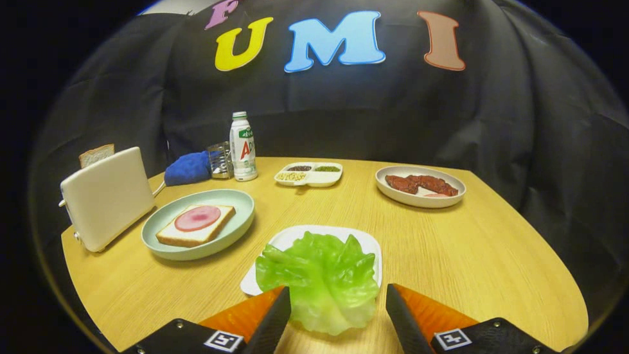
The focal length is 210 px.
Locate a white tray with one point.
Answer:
(291, 235)

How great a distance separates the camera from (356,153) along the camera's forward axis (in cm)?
70.2

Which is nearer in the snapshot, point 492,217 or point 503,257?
point 503,257

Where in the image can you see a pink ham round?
(195,225)

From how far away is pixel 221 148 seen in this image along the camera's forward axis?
560 millimetres

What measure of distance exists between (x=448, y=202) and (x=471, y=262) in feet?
0.52

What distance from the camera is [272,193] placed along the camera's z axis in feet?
1.53

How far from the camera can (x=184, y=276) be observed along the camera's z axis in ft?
0.64

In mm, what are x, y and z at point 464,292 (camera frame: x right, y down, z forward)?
(148, 128, 138)

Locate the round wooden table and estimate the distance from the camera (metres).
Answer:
(490,255), 0.184 metres

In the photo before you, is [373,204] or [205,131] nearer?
[373,204]

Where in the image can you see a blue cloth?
(187,169)

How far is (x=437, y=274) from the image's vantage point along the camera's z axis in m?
0.18

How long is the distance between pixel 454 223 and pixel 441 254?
0.10m

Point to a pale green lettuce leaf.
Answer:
(319, 280)

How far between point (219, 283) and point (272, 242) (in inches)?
3.73

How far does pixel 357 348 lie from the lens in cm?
10.5

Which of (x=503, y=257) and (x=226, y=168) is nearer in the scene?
(x=503, y=257)

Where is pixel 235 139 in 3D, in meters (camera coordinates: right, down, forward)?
(-0.205, -0.115, 0.514)

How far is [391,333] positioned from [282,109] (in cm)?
77.0

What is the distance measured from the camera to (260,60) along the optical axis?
700 millimetres

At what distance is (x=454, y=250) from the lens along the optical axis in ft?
0.70

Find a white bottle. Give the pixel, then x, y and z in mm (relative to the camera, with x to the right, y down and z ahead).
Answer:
(243, 146), at (-185, -95, 521)
